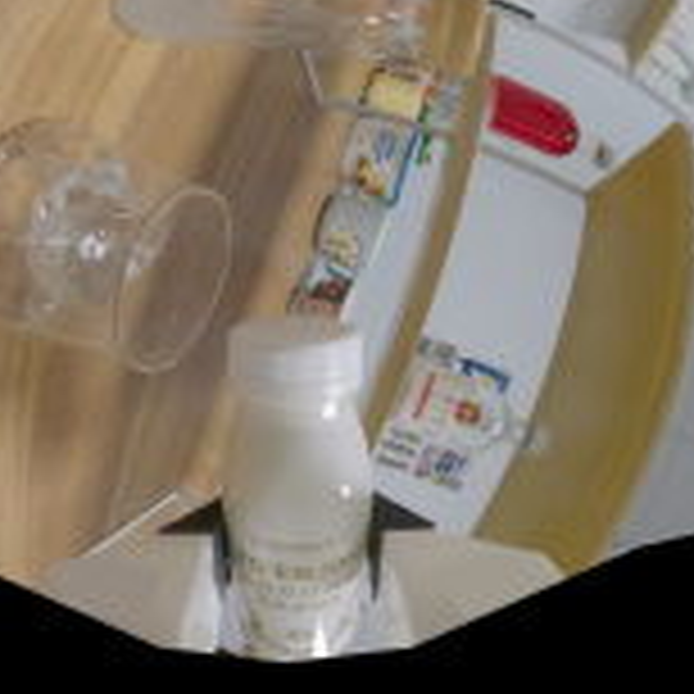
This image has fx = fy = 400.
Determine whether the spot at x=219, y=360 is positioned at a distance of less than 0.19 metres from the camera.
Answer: no
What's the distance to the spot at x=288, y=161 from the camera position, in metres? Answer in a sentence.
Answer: From the viewpoint of this photo, the spot at x=288, y=161 is 0.367 metres away.
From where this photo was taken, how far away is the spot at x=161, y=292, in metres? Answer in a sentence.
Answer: Seen from the camera, the spot at x=161, y=292 lies at a depth of 0.144 metres.
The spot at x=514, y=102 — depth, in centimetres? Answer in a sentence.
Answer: From the lens, the spot at x=514, y=102 is about 18.6 centimetres away.
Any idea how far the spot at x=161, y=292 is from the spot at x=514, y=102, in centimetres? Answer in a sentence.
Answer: Measured in 3D, the distance from the spot at x=161, y=292 to the spot at x=514, y=102 is 21.9 centimetres.
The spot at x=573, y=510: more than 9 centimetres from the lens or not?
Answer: yes
